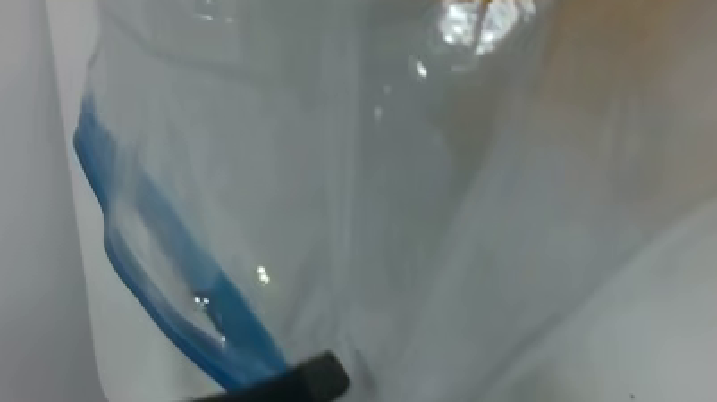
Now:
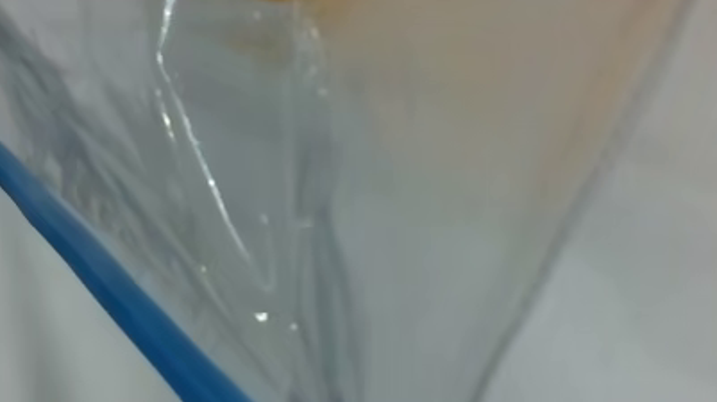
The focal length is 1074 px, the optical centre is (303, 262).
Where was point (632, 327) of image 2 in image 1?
out of view
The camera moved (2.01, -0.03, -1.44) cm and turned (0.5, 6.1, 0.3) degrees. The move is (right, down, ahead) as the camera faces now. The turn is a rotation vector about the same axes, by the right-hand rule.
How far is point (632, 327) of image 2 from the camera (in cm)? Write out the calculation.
In image 1: out of view, so can't triangulate
Estimated depth ≈ 20.4 cm
